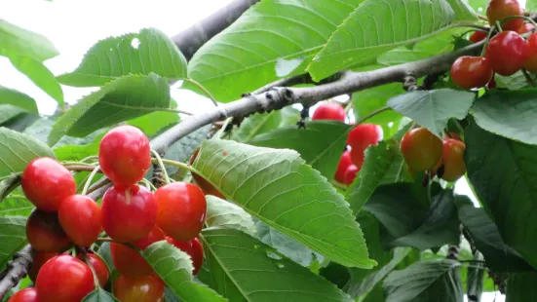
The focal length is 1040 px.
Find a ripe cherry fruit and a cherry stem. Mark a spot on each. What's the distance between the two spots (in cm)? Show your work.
Ripe cherry fruit: at (125, 155), depth ≈ 35.8 cm
Cherry stem: at (161, 166), depth ≈ 38.6 cm
Difference across the image ≈ 1.0 cm
Depth difference = 38.6 − 35.8 = 2.8 cm
Straight-line distance = √(difference across the image² + depth difference²) = √(1.0² + 2.8²) = 3.0 cm
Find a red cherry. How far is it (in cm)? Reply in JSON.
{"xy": [180, 209], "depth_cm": 36.4}
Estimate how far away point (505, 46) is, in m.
0.45
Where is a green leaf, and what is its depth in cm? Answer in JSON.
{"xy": [285, 198], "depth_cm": 37.1}
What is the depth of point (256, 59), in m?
0.54
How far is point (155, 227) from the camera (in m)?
0.37
